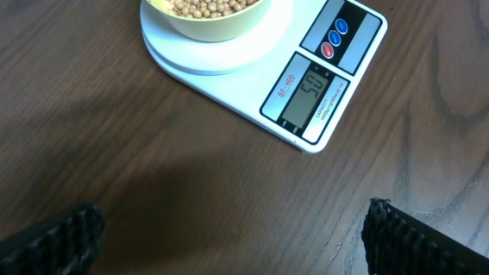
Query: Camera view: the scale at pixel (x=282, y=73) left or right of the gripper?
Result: Right, that's it.
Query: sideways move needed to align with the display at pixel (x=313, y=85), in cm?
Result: About 6.8 centimeters right, I think.
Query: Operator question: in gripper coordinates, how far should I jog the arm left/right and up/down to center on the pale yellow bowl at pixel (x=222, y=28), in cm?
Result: The gripper should go 0.9 centimeters left and 4.1 centimeters up.
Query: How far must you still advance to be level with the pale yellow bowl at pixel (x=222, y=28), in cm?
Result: Around 15.2 centimeters to go.
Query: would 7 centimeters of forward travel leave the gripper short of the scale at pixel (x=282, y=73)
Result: Yes.
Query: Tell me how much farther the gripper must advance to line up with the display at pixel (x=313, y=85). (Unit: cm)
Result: 16.1 centimeters forward.
